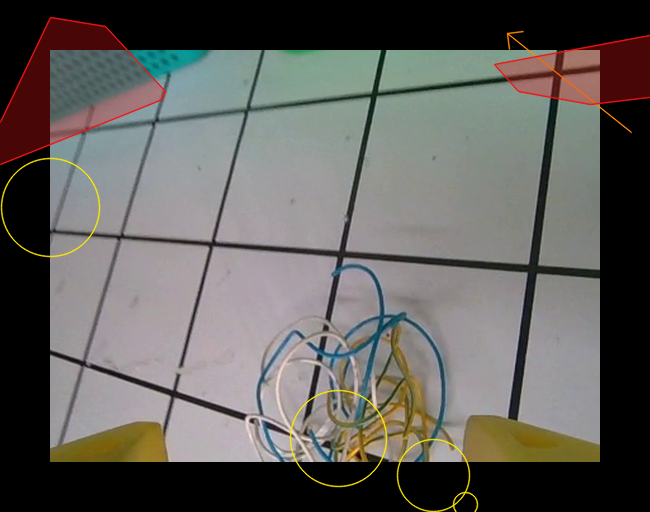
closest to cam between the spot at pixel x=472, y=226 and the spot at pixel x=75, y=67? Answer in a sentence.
Of the two, the spot at pixel x=472, y=226 and the spot at pixel x=75, y=67, the one nearest the camera is the spot at pixel x=472, y=226.

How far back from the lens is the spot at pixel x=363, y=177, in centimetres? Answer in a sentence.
The z-distance from the camera to the spot at pixel x=363, y=177 is 28.9 cm.

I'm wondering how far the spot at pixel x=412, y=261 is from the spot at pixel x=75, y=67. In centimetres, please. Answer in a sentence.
Measured in 3D, the distance from the spot at pixel x=75, y=67 to the spot at pixel x=412, y=261 is 30.7 cm.

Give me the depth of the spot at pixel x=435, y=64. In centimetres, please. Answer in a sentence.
Seen from the camera, the spot at pixel x=435, y=64 lies at a depth of 28.8 cm.

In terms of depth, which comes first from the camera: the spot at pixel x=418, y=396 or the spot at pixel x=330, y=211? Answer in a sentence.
Of the spot at pixel x=418, y=396 and the spot at pixel x=330, y=211, the lower depth value goes to the spot at pixel x=418, y=396.

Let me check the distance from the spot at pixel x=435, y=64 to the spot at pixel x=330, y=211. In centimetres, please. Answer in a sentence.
The spot at pixel x=435, y=64 and the spot at pixel x=330, y=211 sit about 10.2 cm from each other.

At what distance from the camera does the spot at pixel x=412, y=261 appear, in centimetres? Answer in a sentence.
The camera sees the spot at pixel x=412, y=261 at a depth of 26.0 cm.

